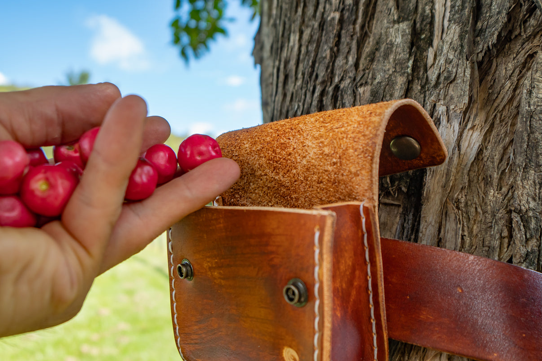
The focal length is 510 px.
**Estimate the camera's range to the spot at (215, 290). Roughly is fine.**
About 0.23 metres from the camera.

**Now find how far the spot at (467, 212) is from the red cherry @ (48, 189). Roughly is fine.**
It comes to 0.18 metres.

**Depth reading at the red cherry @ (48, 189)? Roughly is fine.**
About 0.19 metres.

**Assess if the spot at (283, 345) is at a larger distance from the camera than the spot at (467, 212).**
No.

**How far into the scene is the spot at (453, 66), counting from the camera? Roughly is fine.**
Its depth is about 0.24 metres.

